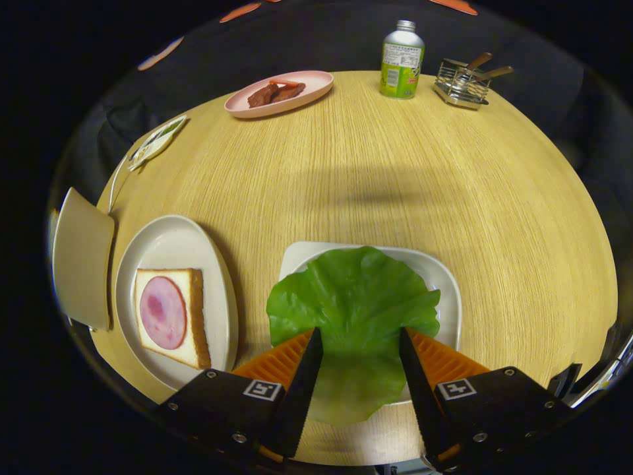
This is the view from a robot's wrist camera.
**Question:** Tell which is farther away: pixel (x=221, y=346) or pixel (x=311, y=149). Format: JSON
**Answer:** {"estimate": "pixel (x=311, y=149)"}

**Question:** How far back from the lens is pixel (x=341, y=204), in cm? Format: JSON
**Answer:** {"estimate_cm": 19.9}

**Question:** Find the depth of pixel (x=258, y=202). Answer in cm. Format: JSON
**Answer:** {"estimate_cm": 22.0}

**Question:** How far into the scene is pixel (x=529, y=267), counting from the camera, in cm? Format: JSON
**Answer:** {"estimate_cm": 13.0}

